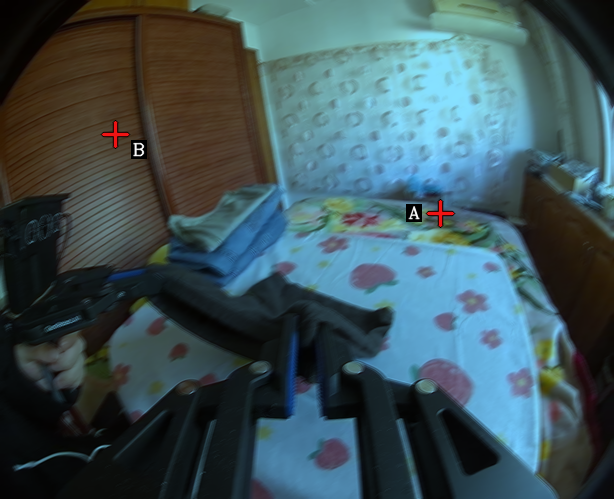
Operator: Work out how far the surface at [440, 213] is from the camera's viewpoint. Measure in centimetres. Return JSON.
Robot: {"estimate_cm": 129}
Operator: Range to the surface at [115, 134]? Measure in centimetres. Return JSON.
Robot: {"estimate_cm": 60}
